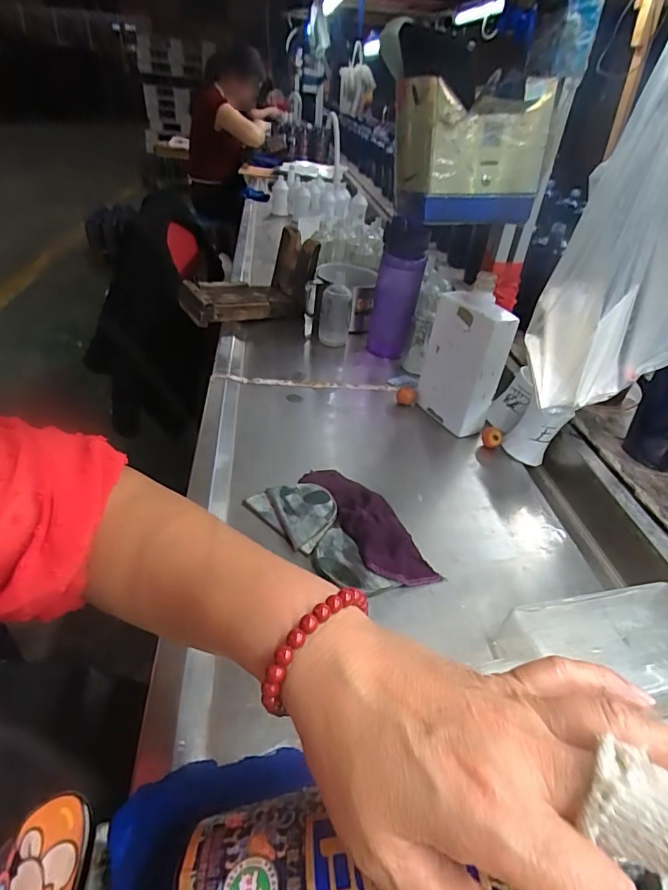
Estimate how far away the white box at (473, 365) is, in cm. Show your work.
Edge pixels: (490, 293), (453, 435)
True size ~ 20.1 cm
Size in the image = sqrt((490 - 453)**2 + (435 - 293)**2) = 147 px
Focal length ~ 490 px
Distance = focal length * true size / size in the image = 490 * 20.1 / 147 = 67.0 cm
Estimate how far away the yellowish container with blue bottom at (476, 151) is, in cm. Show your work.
Edge pixels: (395, 133), (550, 133)
True size ~ 18.1 cm
Size in the image = 550 - 395 = 155 px
Distance = focal length * true size / size in the image = 490 * 18.1 / 155 = 57.2 cm
